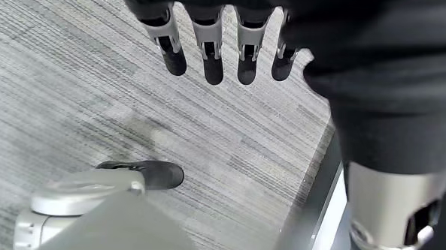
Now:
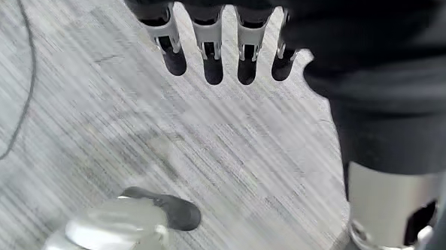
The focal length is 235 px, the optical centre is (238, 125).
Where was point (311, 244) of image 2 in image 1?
[292, 170]
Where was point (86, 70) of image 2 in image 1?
[8, 52]
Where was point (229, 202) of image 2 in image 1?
[206, 152]
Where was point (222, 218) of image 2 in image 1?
[204, 168]
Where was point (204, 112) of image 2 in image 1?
[156, 69]
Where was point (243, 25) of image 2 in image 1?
on the gripper
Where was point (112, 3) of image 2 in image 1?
out of view
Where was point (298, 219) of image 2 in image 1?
[276, 151]
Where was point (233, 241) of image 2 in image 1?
[220, 186]
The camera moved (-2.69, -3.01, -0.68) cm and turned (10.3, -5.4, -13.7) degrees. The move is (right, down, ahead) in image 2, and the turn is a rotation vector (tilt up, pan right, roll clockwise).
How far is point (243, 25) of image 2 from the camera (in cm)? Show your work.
In image 1: it moves with the camera, so can't triangulate
Depth ≈ 14.0 cm
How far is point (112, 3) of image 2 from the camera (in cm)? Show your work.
In image 1: out of view, so can't triangulate
Depth ≈ 56.7 cm
